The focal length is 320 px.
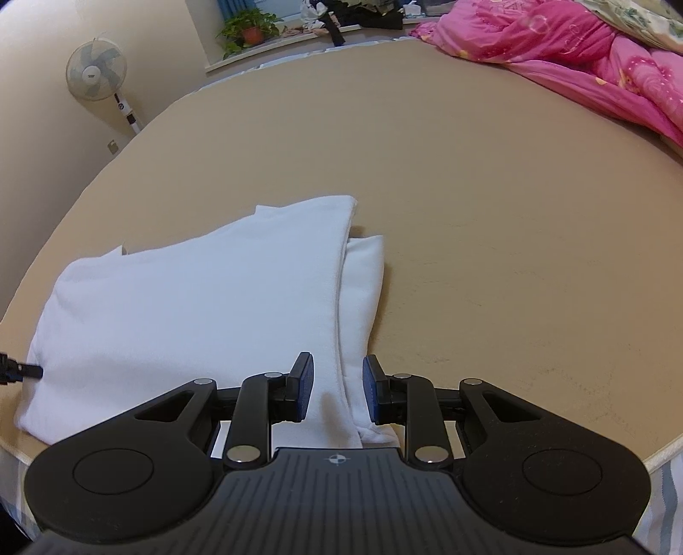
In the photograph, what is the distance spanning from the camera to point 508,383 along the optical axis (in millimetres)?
196

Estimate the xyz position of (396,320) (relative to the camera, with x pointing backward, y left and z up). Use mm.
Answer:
(-249, -44, -25)

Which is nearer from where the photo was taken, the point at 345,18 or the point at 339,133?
the point at 339,133

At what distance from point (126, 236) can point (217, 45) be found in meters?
1.97

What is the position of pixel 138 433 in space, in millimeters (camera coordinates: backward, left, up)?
(-57, 46, -33)

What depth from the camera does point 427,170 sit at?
374 millimetres

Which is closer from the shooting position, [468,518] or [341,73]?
[468,518]

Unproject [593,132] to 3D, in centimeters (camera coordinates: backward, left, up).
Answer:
(-39.8, -46.4, 28.6)

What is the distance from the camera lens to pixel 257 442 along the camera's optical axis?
0.06 m

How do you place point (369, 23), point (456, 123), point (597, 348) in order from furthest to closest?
point (369, 23) → point (456, 123) → point (597, 348)

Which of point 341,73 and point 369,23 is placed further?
point 369,23

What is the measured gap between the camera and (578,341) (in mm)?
200

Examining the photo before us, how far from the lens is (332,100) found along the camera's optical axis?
0.62m

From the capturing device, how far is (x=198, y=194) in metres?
0.46

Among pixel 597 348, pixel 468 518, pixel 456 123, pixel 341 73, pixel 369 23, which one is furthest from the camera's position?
pixel 369 23

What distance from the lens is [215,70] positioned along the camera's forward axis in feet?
5.14

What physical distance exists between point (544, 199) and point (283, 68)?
1.13 m

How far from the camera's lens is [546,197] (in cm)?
30.8

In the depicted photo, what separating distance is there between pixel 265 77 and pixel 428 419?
1224 millimetres

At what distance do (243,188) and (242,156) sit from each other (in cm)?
12.4

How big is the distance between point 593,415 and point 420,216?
9.78 inches

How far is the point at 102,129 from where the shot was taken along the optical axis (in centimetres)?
150.3

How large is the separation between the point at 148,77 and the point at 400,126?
200.4 cm
